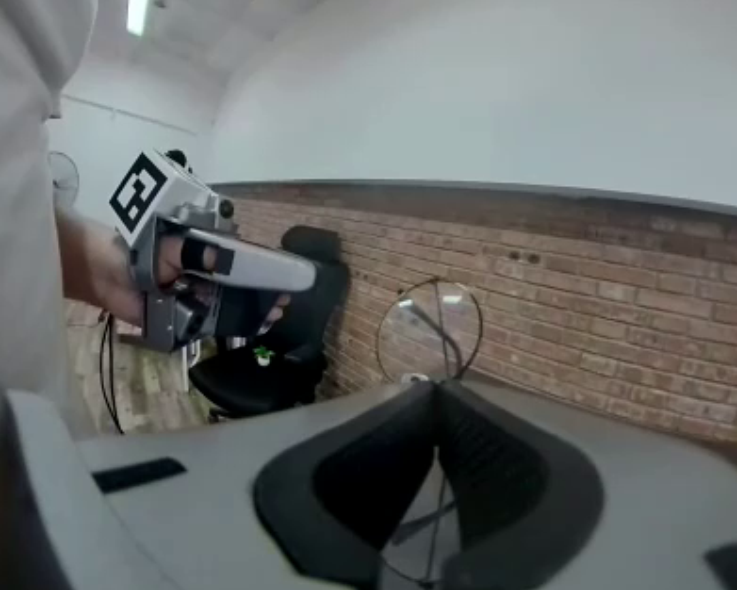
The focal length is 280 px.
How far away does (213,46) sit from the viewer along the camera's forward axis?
8.857 ft

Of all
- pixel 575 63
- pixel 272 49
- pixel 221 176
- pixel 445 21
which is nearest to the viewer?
pixel 575 63

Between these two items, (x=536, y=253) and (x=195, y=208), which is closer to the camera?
(x=195, y=208)

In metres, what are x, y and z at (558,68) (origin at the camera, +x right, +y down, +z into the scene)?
(0.561, -0.695, 0.571)

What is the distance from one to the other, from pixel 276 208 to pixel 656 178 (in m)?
2.33

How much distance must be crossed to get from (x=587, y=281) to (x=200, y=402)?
2069 mm

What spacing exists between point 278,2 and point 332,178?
2231 mm

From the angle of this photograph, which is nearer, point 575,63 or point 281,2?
point 575,63

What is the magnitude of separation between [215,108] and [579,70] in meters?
4.67

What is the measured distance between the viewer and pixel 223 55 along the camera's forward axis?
291.0 cm

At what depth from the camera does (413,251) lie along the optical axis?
1201 mm

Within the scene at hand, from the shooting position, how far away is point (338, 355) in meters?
1.61

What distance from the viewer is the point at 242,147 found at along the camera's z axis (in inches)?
100.88

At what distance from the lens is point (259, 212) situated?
246.8 cm

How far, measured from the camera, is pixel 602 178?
543 mm

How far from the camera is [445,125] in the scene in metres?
0.90

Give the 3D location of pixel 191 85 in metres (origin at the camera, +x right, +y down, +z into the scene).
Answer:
(-2.675, -2.750, 3.193)
